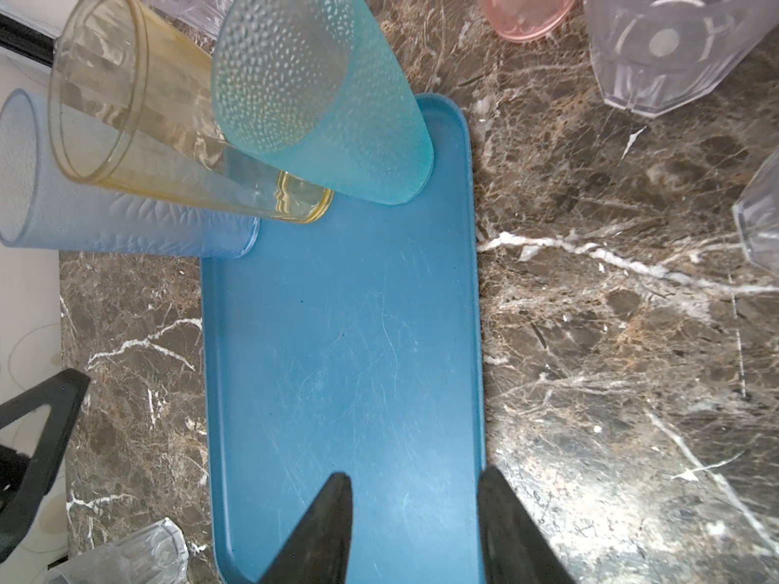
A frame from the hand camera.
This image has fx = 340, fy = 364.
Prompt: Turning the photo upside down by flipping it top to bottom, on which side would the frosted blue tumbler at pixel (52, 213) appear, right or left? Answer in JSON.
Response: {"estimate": "left"}

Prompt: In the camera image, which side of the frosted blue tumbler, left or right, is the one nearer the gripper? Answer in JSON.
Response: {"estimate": "right"}

